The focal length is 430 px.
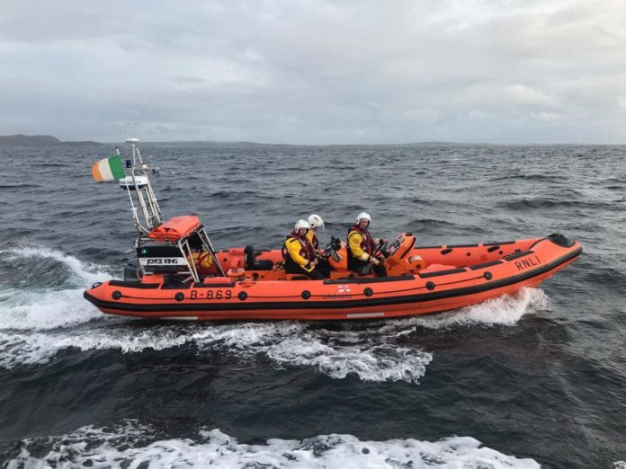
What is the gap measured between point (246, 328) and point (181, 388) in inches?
61.5

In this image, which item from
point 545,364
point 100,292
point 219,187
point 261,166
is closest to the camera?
point 545,364

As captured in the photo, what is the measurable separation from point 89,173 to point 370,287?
34.6 metres

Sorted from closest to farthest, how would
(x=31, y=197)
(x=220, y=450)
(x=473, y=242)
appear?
(x=220, y=450) → (x=473, y=242) → (x=31, y=197)

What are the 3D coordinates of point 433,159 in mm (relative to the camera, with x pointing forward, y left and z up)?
(53750, -15027, 9399)

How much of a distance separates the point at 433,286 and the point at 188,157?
67.3 metres

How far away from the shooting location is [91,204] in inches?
743

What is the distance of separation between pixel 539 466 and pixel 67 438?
182 inches

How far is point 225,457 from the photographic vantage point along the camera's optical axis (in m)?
4.14

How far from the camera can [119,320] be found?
7191 mm

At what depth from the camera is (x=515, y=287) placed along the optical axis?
689 centimetres

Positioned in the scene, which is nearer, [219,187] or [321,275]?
[321,275]

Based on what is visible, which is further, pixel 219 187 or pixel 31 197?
pixel 219 187

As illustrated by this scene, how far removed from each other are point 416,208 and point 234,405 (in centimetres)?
1303

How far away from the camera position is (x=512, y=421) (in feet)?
15.0

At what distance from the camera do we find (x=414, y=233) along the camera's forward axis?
12.7m

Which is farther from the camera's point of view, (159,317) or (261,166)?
(261,166)

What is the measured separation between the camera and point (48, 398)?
512cm

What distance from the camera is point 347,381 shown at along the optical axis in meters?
5.31

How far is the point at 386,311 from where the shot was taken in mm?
6672

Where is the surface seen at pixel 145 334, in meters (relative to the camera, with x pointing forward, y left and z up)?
(6.61, 2.58, -1.54)

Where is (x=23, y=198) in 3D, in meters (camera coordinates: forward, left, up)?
(20.33, 13.69, 1.72)

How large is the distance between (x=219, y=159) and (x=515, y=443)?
61.7 m
